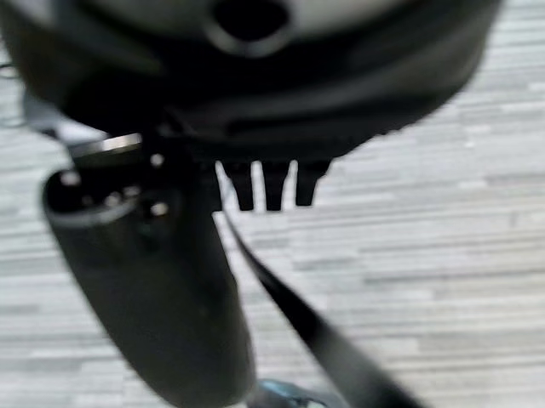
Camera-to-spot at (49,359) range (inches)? 25.2
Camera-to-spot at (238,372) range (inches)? 3.7
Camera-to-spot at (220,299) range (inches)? 3.1
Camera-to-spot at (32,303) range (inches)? 27.3
